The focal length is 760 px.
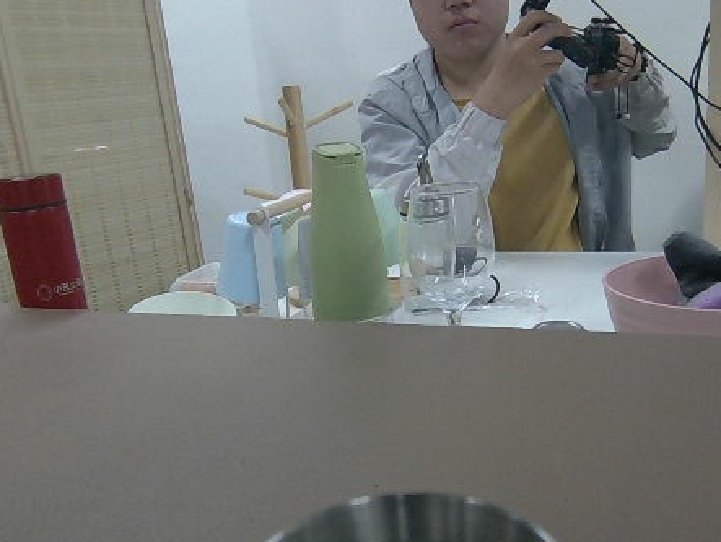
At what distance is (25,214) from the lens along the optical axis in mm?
748

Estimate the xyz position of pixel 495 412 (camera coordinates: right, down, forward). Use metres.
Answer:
(0.076, 0.079, 0.417)

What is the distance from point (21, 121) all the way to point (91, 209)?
0.25m

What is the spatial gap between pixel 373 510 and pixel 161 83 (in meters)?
1.96

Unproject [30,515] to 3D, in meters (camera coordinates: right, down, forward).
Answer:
(-0.157, 0.117, 0.362)

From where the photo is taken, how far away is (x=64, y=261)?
0.78 metres

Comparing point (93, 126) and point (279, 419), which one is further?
point (93, 126)

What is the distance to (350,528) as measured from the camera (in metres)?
0.12

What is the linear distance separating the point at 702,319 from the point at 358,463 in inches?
12.95

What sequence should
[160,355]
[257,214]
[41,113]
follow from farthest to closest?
[41,113] → [257,214] → [160,355]

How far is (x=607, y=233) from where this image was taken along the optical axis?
1.31m

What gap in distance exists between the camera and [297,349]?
55.6cm

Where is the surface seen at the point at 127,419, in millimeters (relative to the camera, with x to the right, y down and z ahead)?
(-141, 90, 461)

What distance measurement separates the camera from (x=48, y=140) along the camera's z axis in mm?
1659

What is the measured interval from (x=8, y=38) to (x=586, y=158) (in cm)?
115.0

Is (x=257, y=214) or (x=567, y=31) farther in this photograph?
(x=567, y=31)

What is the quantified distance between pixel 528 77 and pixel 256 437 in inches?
30.50

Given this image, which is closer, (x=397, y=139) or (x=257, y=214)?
(x=257, y=214)

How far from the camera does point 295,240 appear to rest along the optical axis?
0.80 m

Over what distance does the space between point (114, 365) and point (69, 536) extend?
0.763 ft

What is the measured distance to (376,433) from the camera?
1.338 ft

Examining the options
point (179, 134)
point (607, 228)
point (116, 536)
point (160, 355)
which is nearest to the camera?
point (116, 536)

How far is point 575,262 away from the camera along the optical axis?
113.3cm
